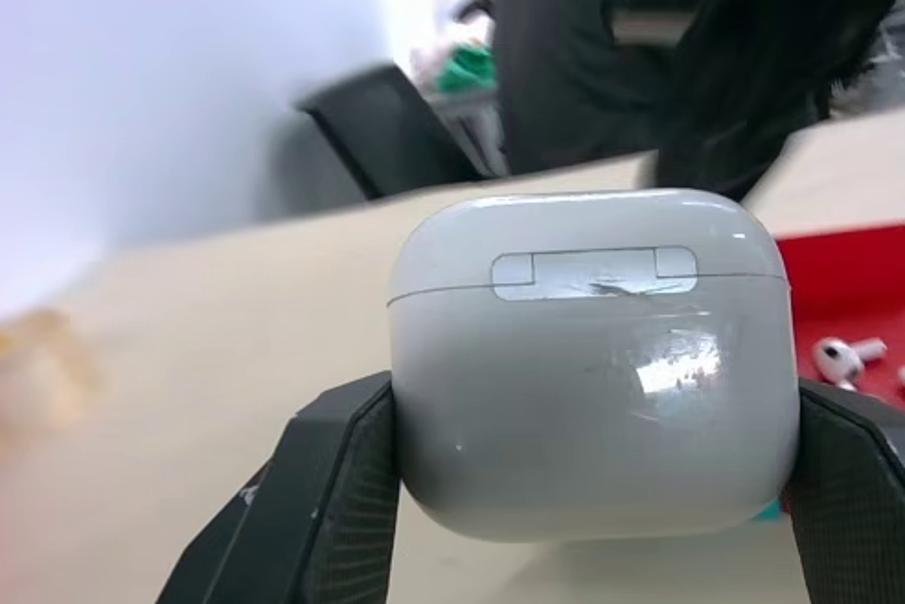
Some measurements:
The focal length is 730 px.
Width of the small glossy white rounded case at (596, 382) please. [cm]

Approximately 5.0 cm.

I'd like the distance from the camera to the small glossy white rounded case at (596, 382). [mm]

Depth: 88 mm.

